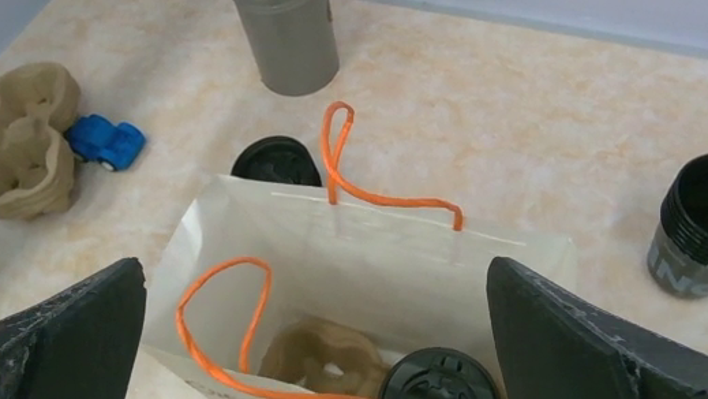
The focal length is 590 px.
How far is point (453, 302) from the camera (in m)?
0.410
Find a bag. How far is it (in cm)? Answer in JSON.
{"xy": [377, 268], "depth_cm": 40.8}
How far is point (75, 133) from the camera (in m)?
0.728
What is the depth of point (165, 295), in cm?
34.1
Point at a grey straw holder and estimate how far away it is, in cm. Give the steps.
Pixel: (285, 19)
Opposite edges: (251, 47), (330, 26)
Span in the image = √((330 − 251)² + (47 − 26)²) = 82 px
Actual span ≈ 9.8 cm
Distance from the camera = focal length × actual span ÷ span in the image = 590 × 9.8 ÷ 82 = 70.5 cm
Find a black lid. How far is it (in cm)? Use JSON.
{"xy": [438, 392], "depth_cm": 42.2}
